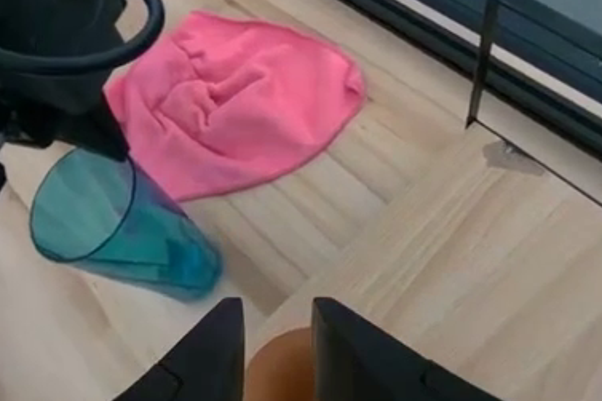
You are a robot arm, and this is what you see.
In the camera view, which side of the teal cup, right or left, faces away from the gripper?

Left

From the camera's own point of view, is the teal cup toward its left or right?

Left

